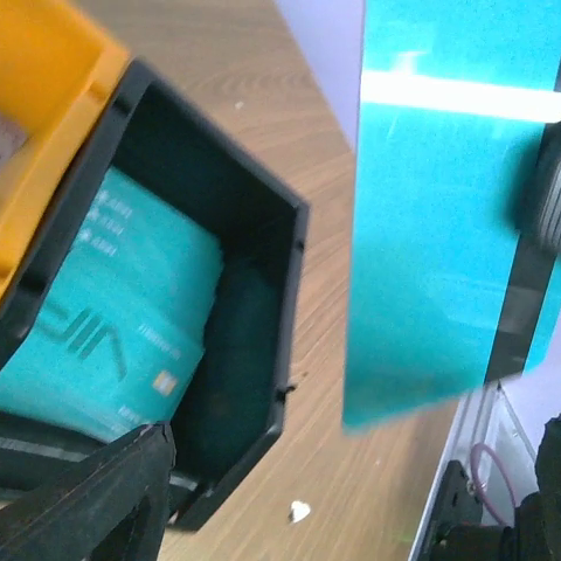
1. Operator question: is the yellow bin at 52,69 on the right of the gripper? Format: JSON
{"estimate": false}
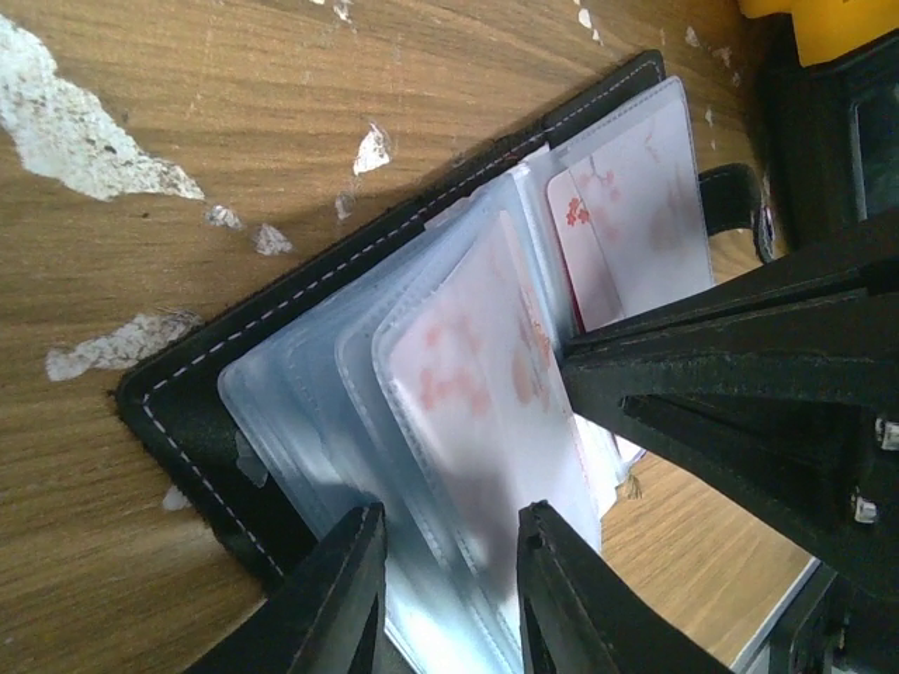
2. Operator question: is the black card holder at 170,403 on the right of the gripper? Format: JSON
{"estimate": false}
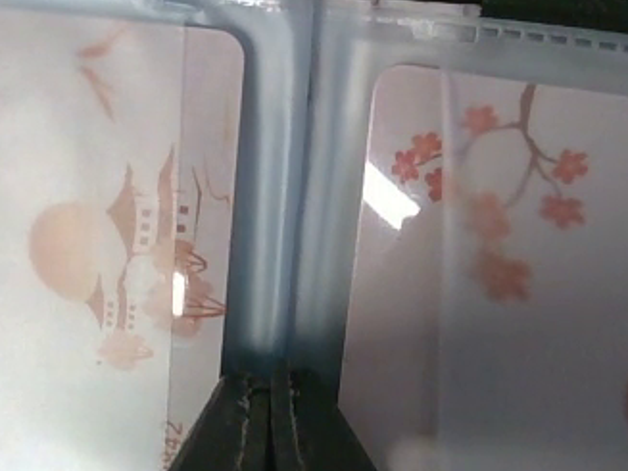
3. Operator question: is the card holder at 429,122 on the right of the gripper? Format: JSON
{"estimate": true}
